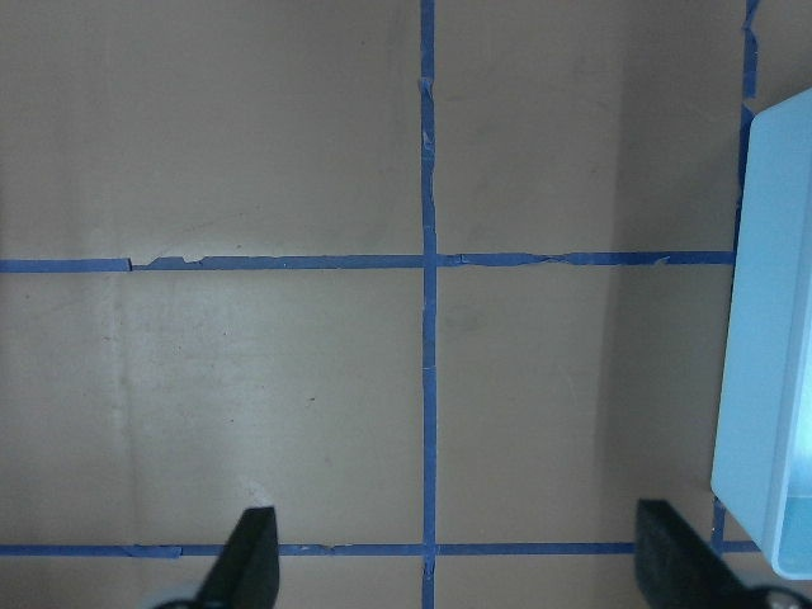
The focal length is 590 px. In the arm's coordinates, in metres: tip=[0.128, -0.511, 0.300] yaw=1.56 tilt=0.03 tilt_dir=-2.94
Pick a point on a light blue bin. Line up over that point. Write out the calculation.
Light blue bin: pixel (763, 462)
Where the gripper would land: (428, 348)
Error right in the picture ≈ 0.222 m
Error up in the picture ≈ -0.073 m
Picture right, in the arm's axes = (cos(yaw), sin(yaw)) = (cos(1.56), sin(1.56)) = (0.011, 1.000)
Picture up, in the arm's axes = (-sin(yaw), cos(yaw)) = (-1.000, 0.011)
Move = error right × picture right + error up × picture up = 0.222 × (0.011, 1.000) + (-0.073) × (-1.000, 0.011) = (0.075, 0.221) m
New position = tip + move = (0.128, -0.511) + (0.075, 0.221) = (0.203, -0.290) m
Length of the move = √(0.075² + 0.221²) = 0.233 m
Already lined up (within 0.02 m)? 0.233 ≥ 0.02, so no
